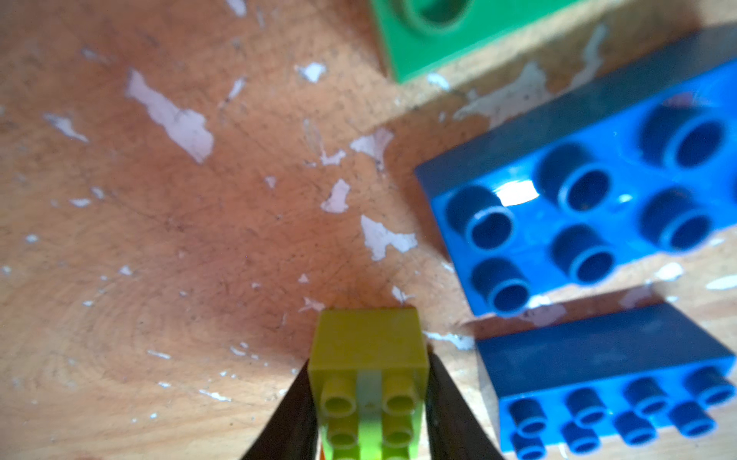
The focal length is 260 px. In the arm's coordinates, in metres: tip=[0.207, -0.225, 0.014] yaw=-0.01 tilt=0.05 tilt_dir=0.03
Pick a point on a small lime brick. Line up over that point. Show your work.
Small lime brick: pixel (367, 342)
Going straight down, the gripper lands at: (372, 369)
Gap right in the image ≈ -0.001 m
Gap up in the image ≈ 0.026 m
Image right, in the arm's axes = (cos(yaw), sin(yaw)) = (cos(-0.01), sin(-0.01)) = (1.000, -0.010)
Image up, in the arm's axes = (-sin(yaw), cos(yaw)) = (0.010, 1.000)
Move = gap right × image right + gap up × image up = -0.001 × (1.000, -0.010) + 0.026 × (0.010, 1.000) = (-0.001, 0.026) m
Target = tip + move = (0.207, -0.225) + (-0.001, 0.026) = (0.206, -0.199) m
Distance to move = √((-0.001)² + 0.026²) = 0.026 m
Already lined up (within 0.02 m)? 0.026 ≥ 0.02, so no
